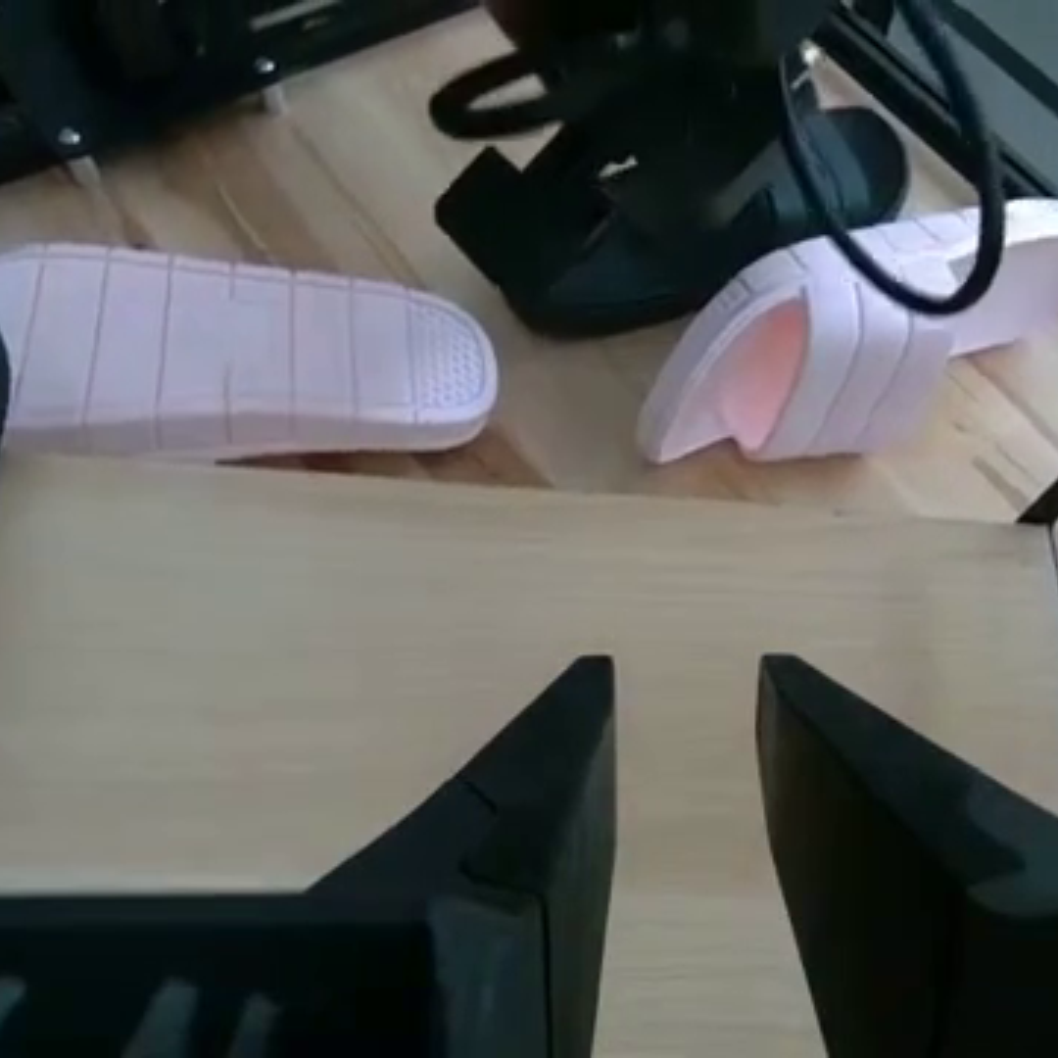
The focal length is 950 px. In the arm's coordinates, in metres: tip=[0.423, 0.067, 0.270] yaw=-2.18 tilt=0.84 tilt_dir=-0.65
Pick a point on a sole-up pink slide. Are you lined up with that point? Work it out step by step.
Sole-up pink slide: pixel (189, 357)
Where the gripper would land, going straight down: (624, 863)
Offset right in the picture: about -0.170 m
Offset up in the picture: about 0.204 m
Picture right, in the arm's axes = (cos(yaw), sin(yaw)) = (cos(-2.18), sin(-2.18)) = (-0.572, -0.820)
Picture up, in the arm's axes = (-sin(yaw), cos(yaw)) = (0.820, -0.572)
Move = offset right * picture right + offset up * picture up = -0.170 * (-0.572, -0.820) + 0.204 * (0.820, -0.572) = (0.265, 0.023) m
Goal = tip + move = (0.423, 0.067) + (0.265, 0.023) = (0.688, 0.090) m
Distance to move = sqrt(0.265^2 + 0.023^2) = 0.266 m
Lined up (within 0.02 m)? 0.266 >= 0.02, so no
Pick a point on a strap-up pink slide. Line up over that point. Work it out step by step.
Strap-up pink slide: pixel (803, 371)
Where the gripper would land, going straight down: (624, 863)
Offset right in the picture: about 0.080 m
Offset up in the picture: about 0.206 m
Picture right, in the arm's axes = (cos(yaw), sin(yaw)) = (cos(-2.18), sin(-2.18)) = (-0.572, -0.820)
Picture up, in the arm's axes = (-sin(yaw), cos(yaw)) = (0.820, -0.572)
Move = offset right * picture right + offset up * picture up = 0.080 * (-0.572, -0.820) + 0.206 * (0.820, -0.572) = (0.123, -0.183) m
Goal = tip + move = (0.423, 0.067) + (0.123, -0.183) = (0.546, -0.116) m
Distance to move = sqrt(0.123^2 + (-0.183)^2) = 0.220 m
Lined up already (within 0.02 m)? 0.220 >= 0.02, so no
